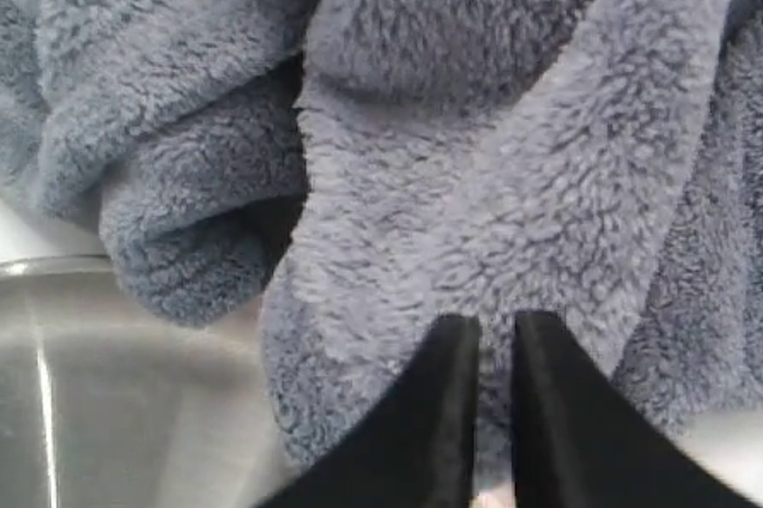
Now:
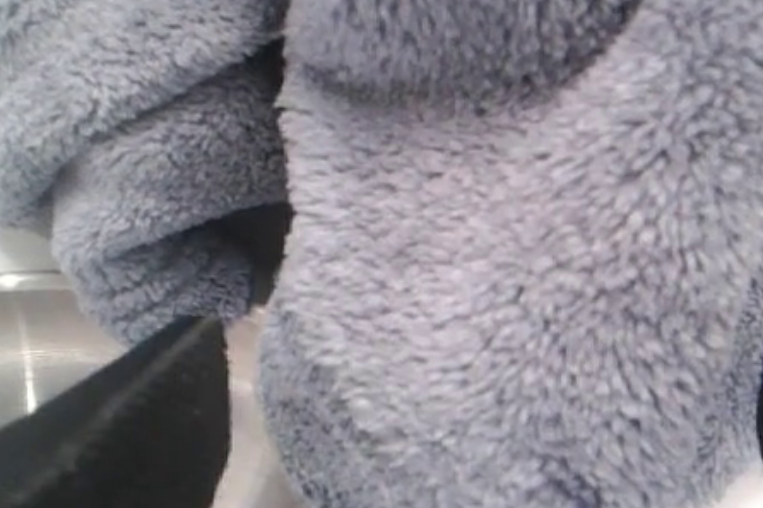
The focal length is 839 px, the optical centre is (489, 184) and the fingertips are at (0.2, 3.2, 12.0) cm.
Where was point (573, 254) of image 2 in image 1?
[509, 209]
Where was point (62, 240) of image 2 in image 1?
[109, 224]
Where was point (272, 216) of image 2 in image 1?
[286, 207]
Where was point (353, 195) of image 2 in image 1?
[350, 167]
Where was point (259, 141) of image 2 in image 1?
[277, 141]
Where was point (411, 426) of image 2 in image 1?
[371, 355]
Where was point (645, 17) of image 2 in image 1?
[581, 27]
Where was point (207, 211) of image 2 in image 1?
[232, 200]
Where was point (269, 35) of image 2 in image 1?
[288, 52]
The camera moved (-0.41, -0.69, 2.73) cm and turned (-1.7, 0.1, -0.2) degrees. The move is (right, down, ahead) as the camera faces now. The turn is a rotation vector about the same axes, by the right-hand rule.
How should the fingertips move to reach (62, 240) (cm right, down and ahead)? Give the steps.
In image 1: (109, 224)
Lens distortion: small
Without the rotation = (109, 224) rotated by (1.7, -0.1, 0.2) degrees = (108, 198)
Shift in x = 108 - 62 = 46 px
Pixels from centre = 108 - 489 = -381 px
Depth = (focal length · move right - pixels from centre · move ahead) / shift = (839 · (-0.41) - (-381) · 2.73) / 46 = (-343.99 - (-1040.13)) / 46 = 696.14 / 46 = 15.1 cm
Right of the camera = (x - centre x) · depth / focal length = (62 - 489) · 15.1 / 839 = -7.7 cm
Down from the camera = (y - centre y) · depth / focal length = (240 - 184) · 15.1 / 839 = 1.0 cm
Offset = (right, down, depth) - fingertips = (-7.7, 1.0, 15.1) - (0.2, 3.2, 12.0) = (-7.9, -2.2, 3.1) cm
Would closing now pinch that exact spot? no
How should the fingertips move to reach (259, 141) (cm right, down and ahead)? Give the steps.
In image 1: (277, 141)
Lens distortion: small
Without the rotation = (277, 141) rotated by (1.7, -0.1, 0.2) degrees = (275, 115)
Shift in y = 115 - 141 = -26 px
Pixels from centre = 115 - 184 = -69 px
Depth = (focal length · move down - pixels from centre · move ahead) / shift = (839 · (-0.69) - (-69) · 2.73) / (-26) = (-578.91 - (-188.37)) / (-26) = -390.54 / (-26) = 15.0 cm
Right of the camera = (x - centre x) · depth / focal length = (259 - 489) · 15.0 / 839 = -4.1 cm
Down from the camera = (y - centre y) · depth / focal length = (141 - 184) · 15.0 / 839 = -0.8 cm
Offset = (right, down, depth) - fingertips = (-4.1, -0.8, 15.0) - (0.2, 3.2, 12.0) = (-4.3, -4.0, 3.0) cm
Would closing now pinch that exact spot? no
